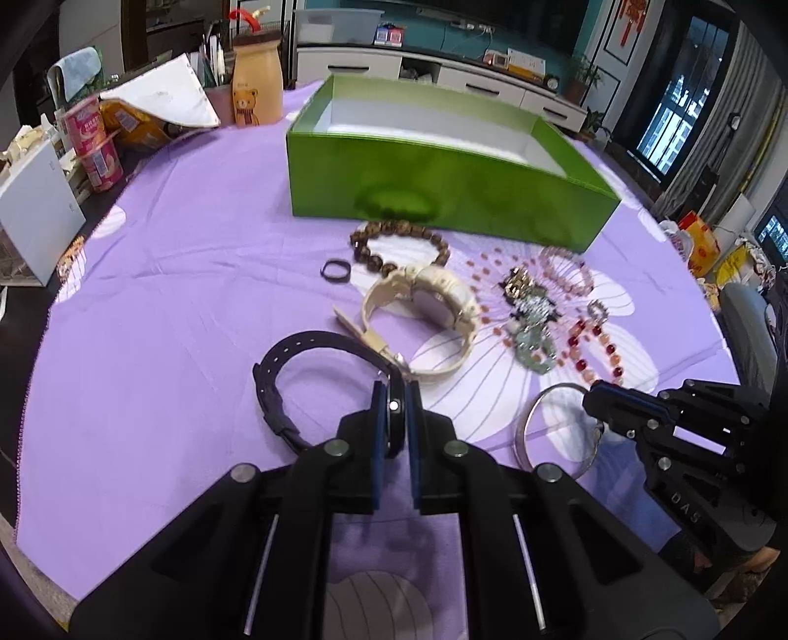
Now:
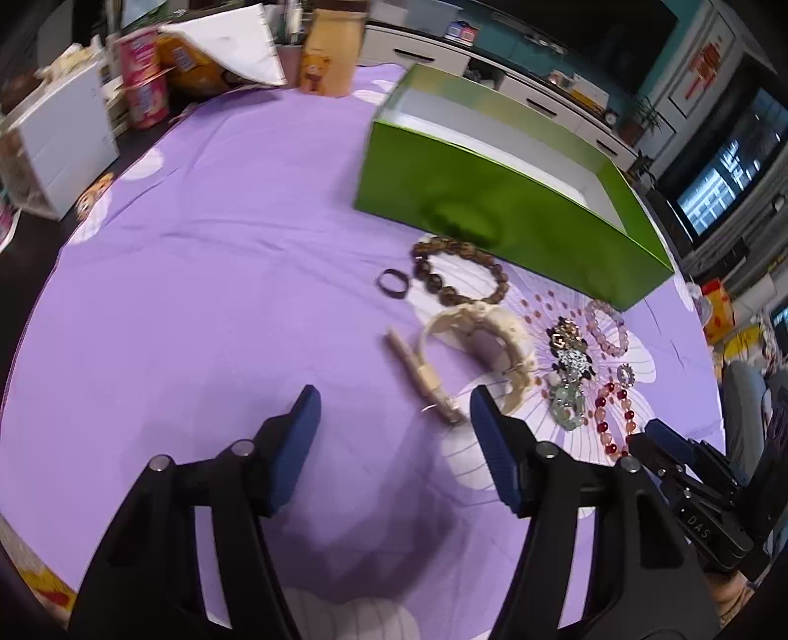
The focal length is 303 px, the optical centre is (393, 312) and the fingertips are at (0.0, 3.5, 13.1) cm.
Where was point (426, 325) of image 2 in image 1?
[365, 299]
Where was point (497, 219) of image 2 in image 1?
[431, 194]
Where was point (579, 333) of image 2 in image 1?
[533, 279]
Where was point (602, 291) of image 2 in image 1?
[554, 237]
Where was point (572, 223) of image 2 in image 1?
[508, 182]
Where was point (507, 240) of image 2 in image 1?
[444, 211]
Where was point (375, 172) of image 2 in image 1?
[304, 179]
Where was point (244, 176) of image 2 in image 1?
[195, 212]
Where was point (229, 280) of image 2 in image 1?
[194, 301]
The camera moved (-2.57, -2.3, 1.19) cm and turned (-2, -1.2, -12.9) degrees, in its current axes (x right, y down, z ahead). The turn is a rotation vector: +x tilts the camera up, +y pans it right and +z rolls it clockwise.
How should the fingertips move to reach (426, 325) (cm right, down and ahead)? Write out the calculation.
In image 1: (365, 299)
Lens distortion: small
With the camera's turn undone = (365, 299) rotated by (2, 1.2, 12.9) degrees = (376, 283)
Parallax in x = 376 - 426 = -50 px
Pixels from centre = 376 - 393 = -17 px
Depth = (focal length * move right - pixels from centre * move ahead) / parallax = (303 * (-2.57) - (-17) * 1.19) / (-50) = (-778.71 - (-20.23)) / (-50) = -758.48 / (-50) = 15.2 cm
Right of the camera = (x - centre x) * depth / focal length = (426 - 393) * 15.2 / 303 = 1.7 cm
Down from the camera = (y - centre y) * depth / focal length = (325 - 312) * 15.2 / 303 = 0.7 cm
From the fingertips = (right, down, depth) - fingertips = (1.7, 0.7, 15.2) - (0.0, 3.5, 13.1) = (1.7, -2.8, 2.1) cm
Would closing now pinch that exact spot? no
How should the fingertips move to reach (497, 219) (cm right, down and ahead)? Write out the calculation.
In image 1: (431, 194)
Lens distortion: too large to triangulate
Estimated depth ≈ 19.1 cm
Right of the camera ≈ 7.1 cm
Down from the camera ≈ -6.3 cm
From the fingertips = (right, down, depth) - fingertips = (7.1, -6.3, 19.1) - (0.0, 3.5, 13.1) = (7.1, -9.8, 6.0) cm
Would closing now pinch that exact spot? no
